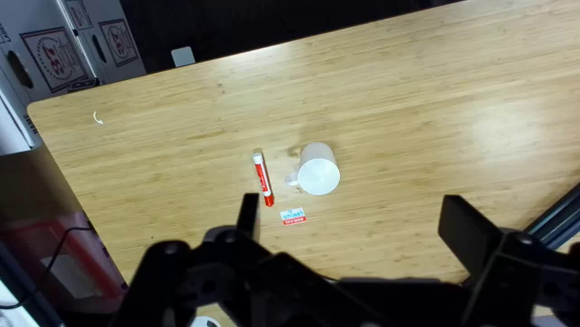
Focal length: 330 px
Which lies at a shorter distance from the camera: the small red-and-white label at (293, 216) or the surface at (505, 83)?
The closer one is the surface at (505, 83).
Depth reading at the surface at (218, 311), in inches? Roughly is fine.
It's roughly 34 inches from the lens.
Depth of the surface at (518, 99) from the viewer, in inches? Roughly is fine.
Around 23 inches.
Does the surface at (524, 137) sit beyond the 20 inches mark from the camera? Answer yes or no.
yes
So how far away from us is the surface at (532, 204) in this picture, in inches? Roughly is fine.
Close to 27 inches.
